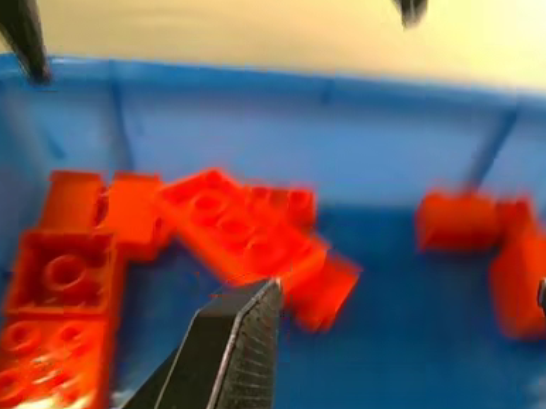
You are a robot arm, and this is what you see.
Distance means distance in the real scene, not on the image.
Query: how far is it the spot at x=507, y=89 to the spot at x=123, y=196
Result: Somewhere around 14.8 cm.
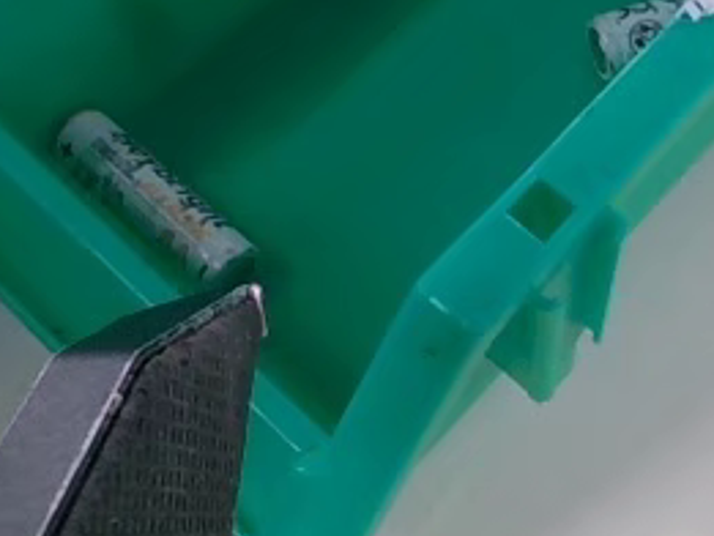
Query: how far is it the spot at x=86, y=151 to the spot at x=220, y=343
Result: Somewhere around 13.9 cm.
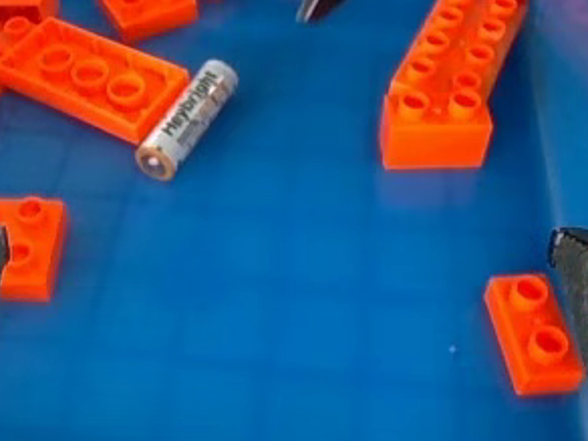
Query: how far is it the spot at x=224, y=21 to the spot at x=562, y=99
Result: Somewhere around 12.2 cm.
